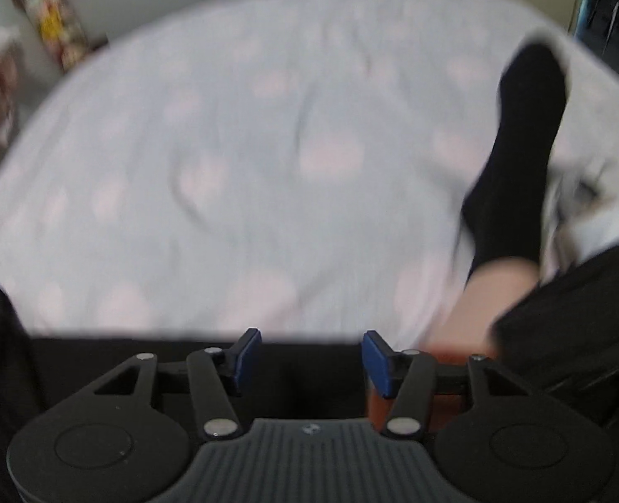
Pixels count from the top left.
Camera distance of pixel 405,102? Use centimeters.
approximately 34.7 centimeters
Camera distance of pixel 373,258? Use centimeters.
approximately 25.9 centimeters
Camera distance of pixel 475,118? Use centimeters.
approximately 32.1 centimeters
Camera distance of pixel 131,335? Use centimeters.
approximately 25.8 centimeters
Camera distance of pixel 358,176? Use centimeters.
approximately 30.2 centimeters
Camera distance of pixel 369,279? Use centimeters.
approximately 25.2 centimeters
